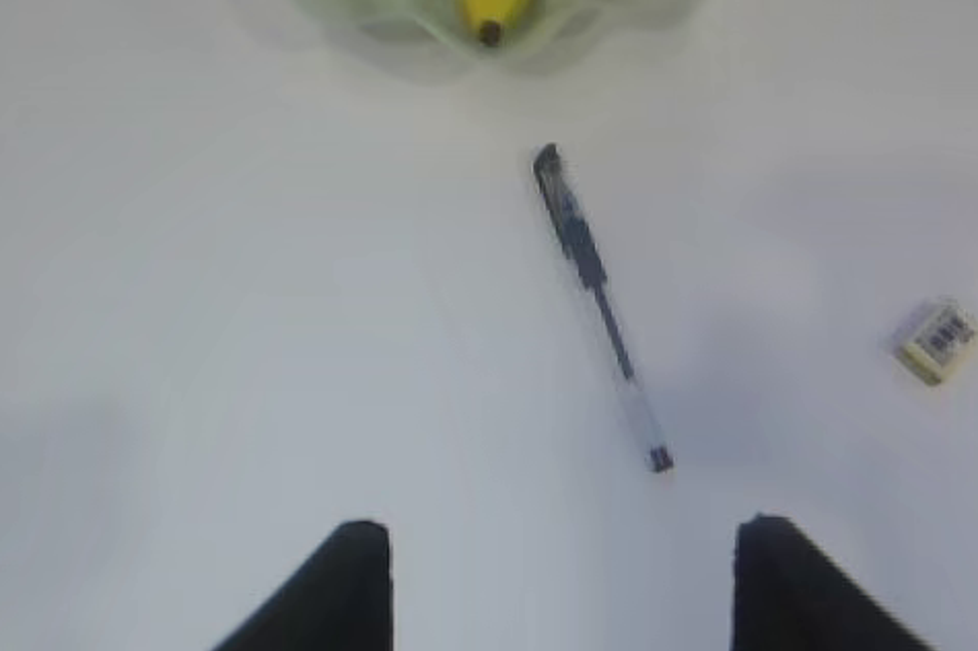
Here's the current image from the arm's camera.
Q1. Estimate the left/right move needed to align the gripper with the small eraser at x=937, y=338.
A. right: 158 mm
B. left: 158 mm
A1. A. right: 158 mm

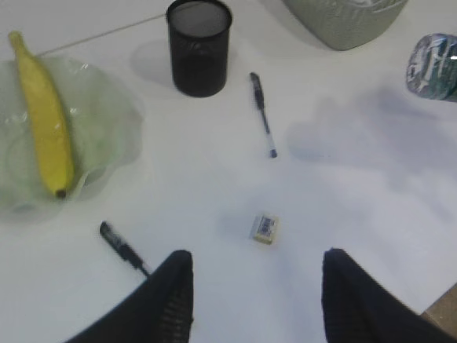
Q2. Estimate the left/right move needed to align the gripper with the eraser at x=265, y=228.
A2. right: 11 mm

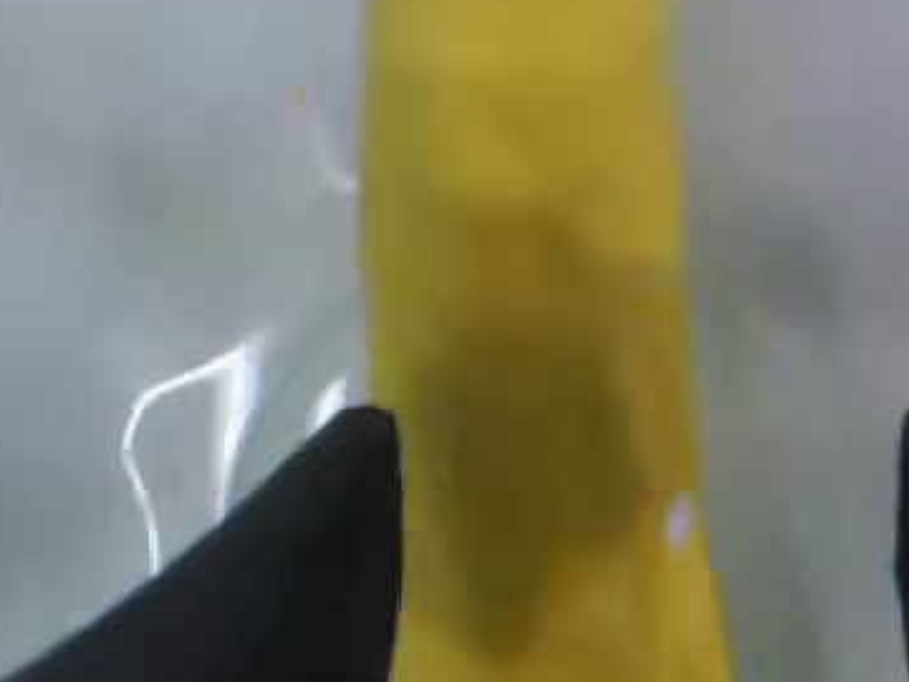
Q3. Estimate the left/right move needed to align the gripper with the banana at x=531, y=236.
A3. left: 17 mm

